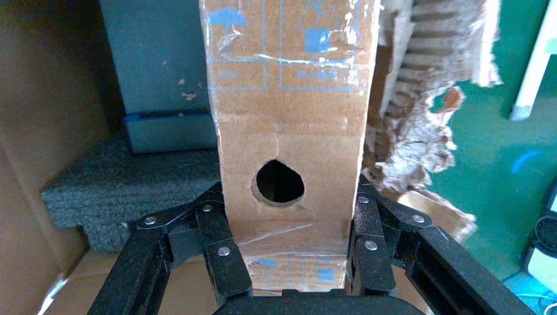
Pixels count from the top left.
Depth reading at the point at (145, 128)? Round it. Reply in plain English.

It's 12 inches away.

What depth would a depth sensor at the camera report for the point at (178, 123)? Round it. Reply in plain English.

About 12 inches.

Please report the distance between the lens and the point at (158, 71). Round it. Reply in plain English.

About 12 inches from the camera.

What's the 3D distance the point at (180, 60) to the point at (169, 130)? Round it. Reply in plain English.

approx 3 inches

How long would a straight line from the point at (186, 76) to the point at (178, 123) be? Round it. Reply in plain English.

About 2 inches, straight-line.

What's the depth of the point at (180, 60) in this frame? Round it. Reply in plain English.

12 inches or so.

